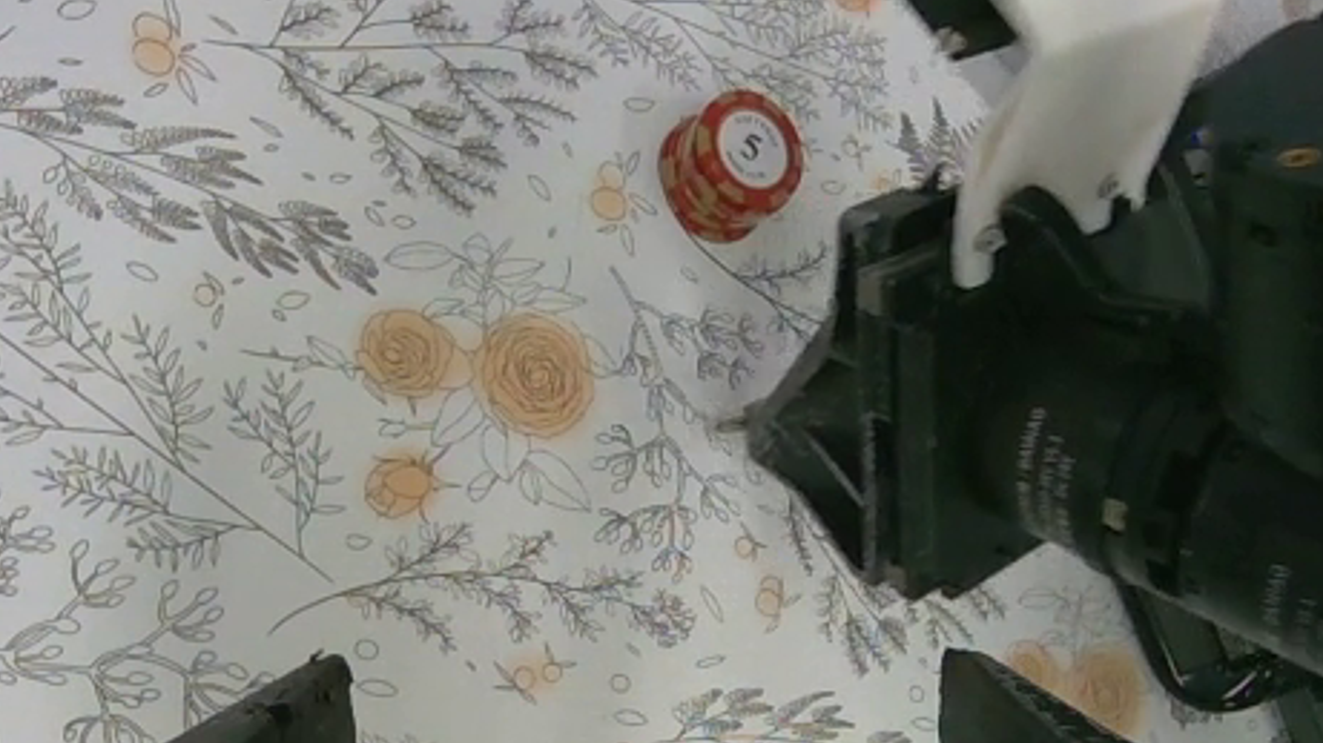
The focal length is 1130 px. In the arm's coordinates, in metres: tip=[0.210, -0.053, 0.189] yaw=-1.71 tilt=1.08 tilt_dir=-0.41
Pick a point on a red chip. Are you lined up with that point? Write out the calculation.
Red chip: at (733, 164)
Where the gripper would land if it went straight down: (347, 702)
Error right in the image ~ 0.111 m
Error up in the image ~ 0.172 m
Image right, in the arm's axes = (cos(yaw), sin(yaw)) = (cos(-1.71), sin(-1.71)) = (-0.139, -0.990)
Image up, in the arm's axes = (-sin(yaw), cos(yaw)) = (0.990, -0.139)
Move = error right * image right + error up * image up = 0.111 * (-0.139, -0.990) + 0.172 * (0.990, -0.139) = (0.155, -0.134) m
Target = tip + move = (0.210, -0.053) + (0.155, -0.134) = (0.365, -0.187) m
Distance to move = sqrt(0.155**2 + (-0.134)**2) = 0.205 m
Lined up (within 0.02 m)? 0.205 >= 0.02, so no
